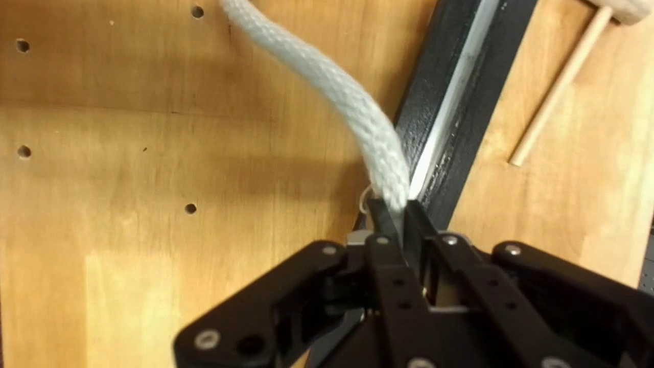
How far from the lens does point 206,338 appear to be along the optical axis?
0.276 ft

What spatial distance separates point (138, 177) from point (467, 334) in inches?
11.64

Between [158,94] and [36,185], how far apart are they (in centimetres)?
12.3

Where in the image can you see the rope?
[327,76]

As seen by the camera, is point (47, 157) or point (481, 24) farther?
point (47, 157)

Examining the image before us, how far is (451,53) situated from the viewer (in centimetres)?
26.8

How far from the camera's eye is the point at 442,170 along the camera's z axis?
0.28 meters

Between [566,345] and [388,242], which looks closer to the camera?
[566,345]

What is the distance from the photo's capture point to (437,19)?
0.27 m

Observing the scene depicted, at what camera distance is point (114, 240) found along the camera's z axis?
0.32m

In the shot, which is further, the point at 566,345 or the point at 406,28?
the point at 406,28

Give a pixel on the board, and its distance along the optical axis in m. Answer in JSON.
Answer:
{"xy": [483, 92], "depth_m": 0.274}

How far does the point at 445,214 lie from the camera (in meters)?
0.28

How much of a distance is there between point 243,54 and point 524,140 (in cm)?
25.6

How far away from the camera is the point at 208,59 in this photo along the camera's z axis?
0.993 ft

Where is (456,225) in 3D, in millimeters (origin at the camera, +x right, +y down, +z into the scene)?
(120, 37, 352)

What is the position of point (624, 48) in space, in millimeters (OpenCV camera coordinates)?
(269, -125, 341)

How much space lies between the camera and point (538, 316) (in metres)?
0.08

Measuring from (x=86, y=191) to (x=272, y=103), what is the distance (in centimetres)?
16.9
